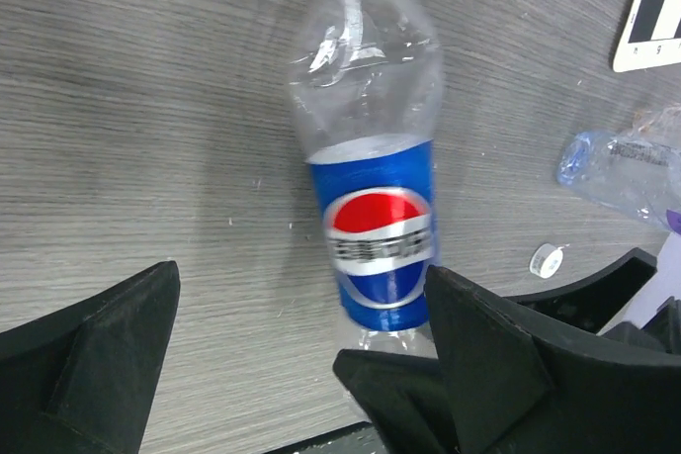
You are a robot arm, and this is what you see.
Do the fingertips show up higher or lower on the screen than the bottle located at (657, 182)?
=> In the shot, the fingertips appear lower than the bottle located at (657, 182).
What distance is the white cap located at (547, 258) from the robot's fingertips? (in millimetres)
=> 314 millimetres, roughly.
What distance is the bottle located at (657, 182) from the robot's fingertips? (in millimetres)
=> 289 millimetres, roughly.
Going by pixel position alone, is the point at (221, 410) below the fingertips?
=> Yes.
